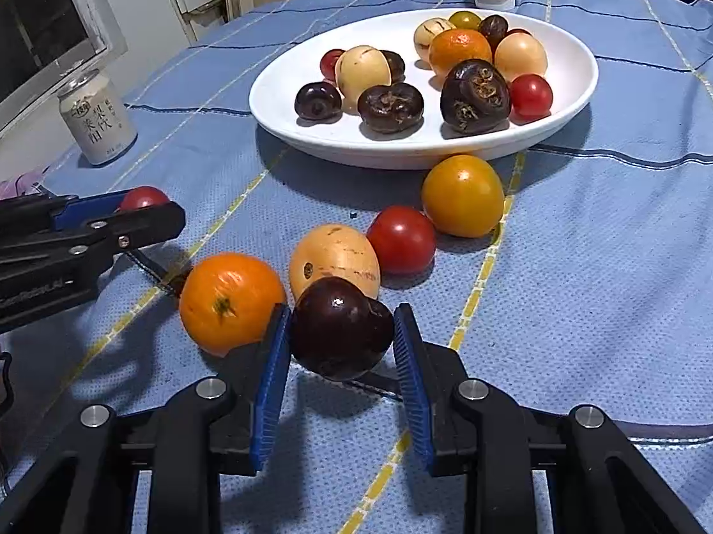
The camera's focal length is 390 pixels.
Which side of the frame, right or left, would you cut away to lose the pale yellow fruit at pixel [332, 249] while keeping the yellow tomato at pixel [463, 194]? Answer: Left.
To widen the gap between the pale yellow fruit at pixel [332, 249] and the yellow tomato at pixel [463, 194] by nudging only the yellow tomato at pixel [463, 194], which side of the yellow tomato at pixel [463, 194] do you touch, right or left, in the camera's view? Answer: Left.
